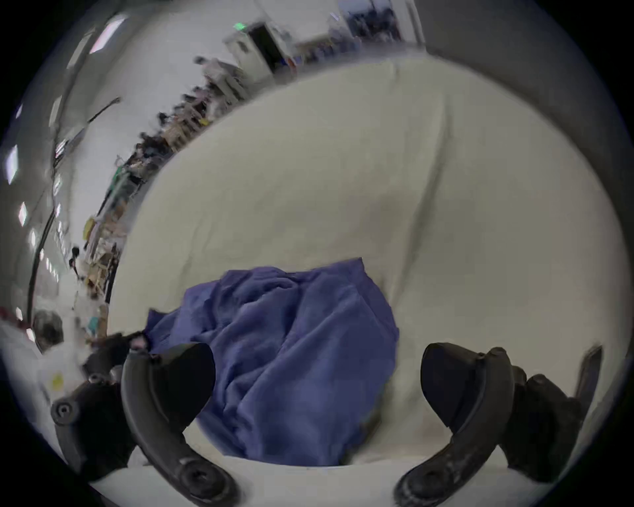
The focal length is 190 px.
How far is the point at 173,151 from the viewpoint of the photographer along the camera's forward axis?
11.725ft

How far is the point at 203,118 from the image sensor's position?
10.610 feet

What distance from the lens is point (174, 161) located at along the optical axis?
2.570ft
